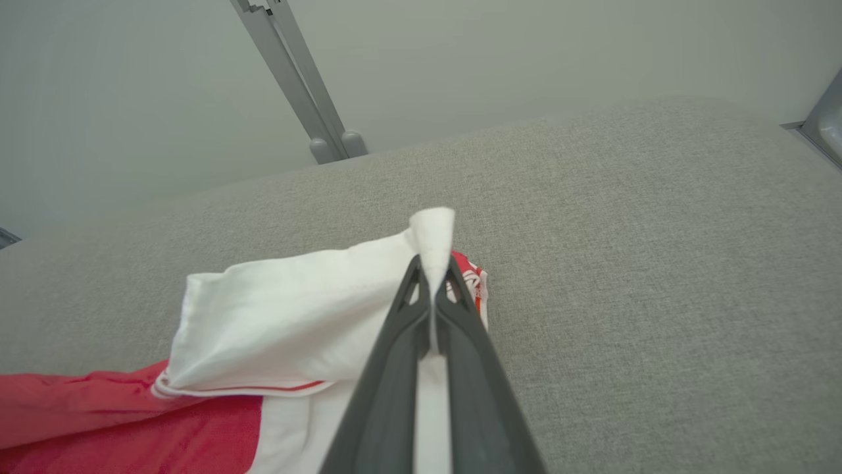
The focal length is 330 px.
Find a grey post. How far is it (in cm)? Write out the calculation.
Pixel: (297, 79)
Endpoints: (279, 87), (317, 67)
Apparent size = √((317 - 279)² + (87 - 67)²) = 43 px
True size ≈ 7.7 cm
Depth = focal length × true size / apparent size = 330 × 7.7 / 43 = 59.1 cm
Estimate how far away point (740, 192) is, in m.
0.232
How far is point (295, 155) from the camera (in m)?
0.678
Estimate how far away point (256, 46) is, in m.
0.514
